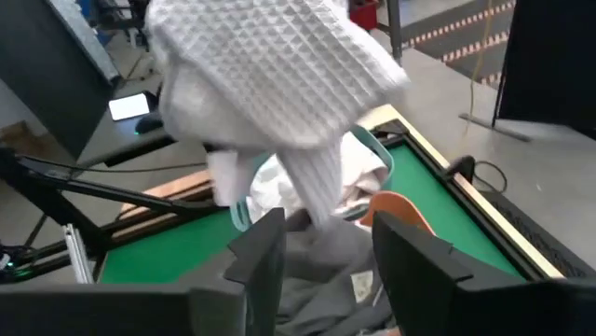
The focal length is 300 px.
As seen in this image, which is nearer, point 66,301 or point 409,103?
point 66,301

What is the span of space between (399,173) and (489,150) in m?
1.458

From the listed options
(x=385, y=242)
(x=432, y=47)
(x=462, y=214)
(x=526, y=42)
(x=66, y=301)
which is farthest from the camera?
(x=432, y=47)

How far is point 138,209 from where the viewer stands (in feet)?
2.421

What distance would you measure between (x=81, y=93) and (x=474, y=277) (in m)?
3.734

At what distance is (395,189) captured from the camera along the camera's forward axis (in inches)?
23.39

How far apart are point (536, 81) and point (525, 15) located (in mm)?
372

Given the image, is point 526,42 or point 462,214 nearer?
point 462,214

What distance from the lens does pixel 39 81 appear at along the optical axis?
2.518m

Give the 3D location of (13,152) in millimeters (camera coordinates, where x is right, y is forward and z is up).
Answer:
(-493, 509, 28)

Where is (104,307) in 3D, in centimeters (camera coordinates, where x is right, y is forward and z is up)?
(-2.3, 3.4, -1.6)

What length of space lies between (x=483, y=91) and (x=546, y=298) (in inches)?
102.17

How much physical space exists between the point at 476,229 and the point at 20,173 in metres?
0.783

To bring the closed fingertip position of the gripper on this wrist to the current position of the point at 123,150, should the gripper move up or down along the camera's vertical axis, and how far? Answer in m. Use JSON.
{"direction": "up", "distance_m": 0.072}

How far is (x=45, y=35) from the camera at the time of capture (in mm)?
2693

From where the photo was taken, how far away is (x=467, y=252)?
1.514ft

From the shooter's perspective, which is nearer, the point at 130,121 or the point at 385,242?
the point at 385,242

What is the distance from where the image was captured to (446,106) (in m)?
2.172

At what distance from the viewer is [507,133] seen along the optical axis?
5.970 ft

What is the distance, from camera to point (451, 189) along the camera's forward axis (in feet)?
1.797

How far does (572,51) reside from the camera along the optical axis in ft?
4.897

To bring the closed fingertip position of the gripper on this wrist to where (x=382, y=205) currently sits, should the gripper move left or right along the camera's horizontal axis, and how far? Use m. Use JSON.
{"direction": "right", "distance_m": 0.110}

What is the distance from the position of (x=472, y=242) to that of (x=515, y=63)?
1654 millimetres

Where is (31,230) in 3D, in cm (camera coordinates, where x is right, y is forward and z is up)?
(-192.4, 211.3, -43.4)

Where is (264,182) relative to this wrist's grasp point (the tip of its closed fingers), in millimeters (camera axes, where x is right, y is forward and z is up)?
(-78, 447, -6)

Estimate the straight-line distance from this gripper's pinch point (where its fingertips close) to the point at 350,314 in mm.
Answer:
252

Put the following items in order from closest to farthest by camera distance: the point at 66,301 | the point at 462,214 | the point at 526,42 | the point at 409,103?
the point at 66,301
the point at 462,214
the point at 526,42
the point at 409,103
